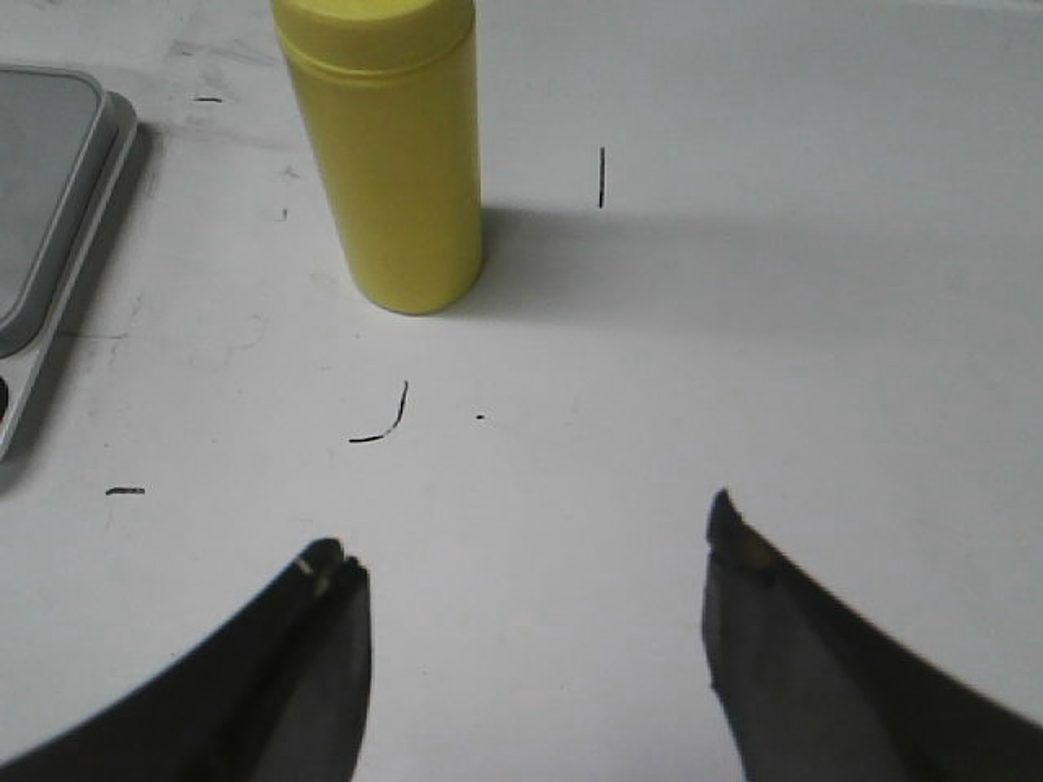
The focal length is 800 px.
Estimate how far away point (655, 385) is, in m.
0.355
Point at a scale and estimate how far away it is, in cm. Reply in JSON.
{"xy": [67, 131], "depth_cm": 36.3}
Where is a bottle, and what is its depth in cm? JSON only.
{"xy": [382, 69], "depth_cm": 24.0}
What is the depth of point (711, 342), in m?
0.365
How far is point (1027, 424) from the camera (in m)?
0.349
